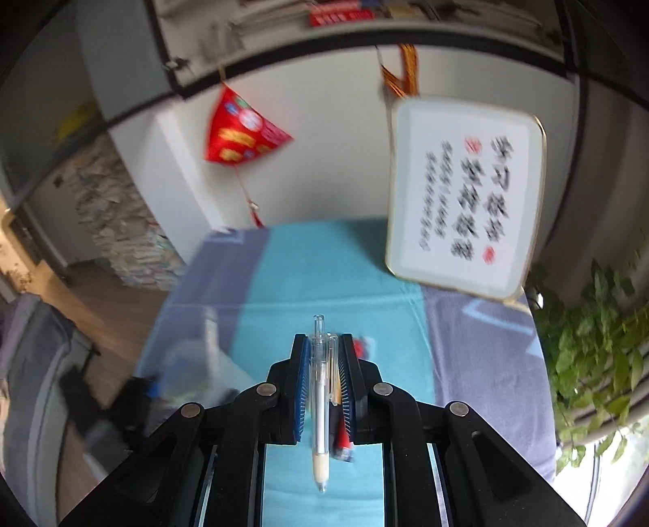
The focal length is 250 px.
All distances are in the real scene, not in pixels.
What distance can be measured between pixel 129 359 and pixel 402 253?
134.7 centimetres

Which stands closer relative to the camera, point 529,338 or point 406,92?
point 529,338

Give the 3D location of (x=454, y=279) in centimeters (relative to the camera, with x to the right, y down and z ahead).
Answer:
(16.9, 0.4, 29.0)

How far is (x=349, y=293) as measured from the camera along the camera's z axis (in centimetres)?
33.3

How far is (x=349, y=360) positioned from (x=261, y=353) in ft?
0.741

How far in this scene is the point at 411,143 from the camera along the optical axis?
253 mm

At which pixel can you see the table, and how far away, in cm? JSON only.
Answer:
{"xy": [284, 275], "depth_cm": 38.0}

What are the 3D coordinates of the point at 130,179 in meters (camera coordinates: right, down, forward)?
(-0.729, -0.368, 0.685)

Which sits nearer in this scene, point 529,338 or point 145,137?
point 529,338

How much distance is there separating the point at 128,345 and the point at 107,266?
0.830 m

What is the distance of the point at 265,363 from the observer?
11.24 inches

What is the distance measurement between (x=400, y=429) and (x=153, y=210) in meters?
0.903

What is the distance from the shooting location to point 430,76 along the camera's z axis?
0.357 m

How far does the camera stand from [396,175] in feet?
0.916

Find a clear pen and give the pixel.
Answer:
(320, 405)

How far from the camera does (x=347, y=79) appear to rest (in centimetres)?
40.0

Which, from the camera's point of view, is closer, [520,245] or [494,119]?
[494,119]

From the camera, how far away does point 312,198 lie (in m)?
0.648

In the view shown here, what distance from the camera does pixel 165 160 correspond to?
53.4 cm
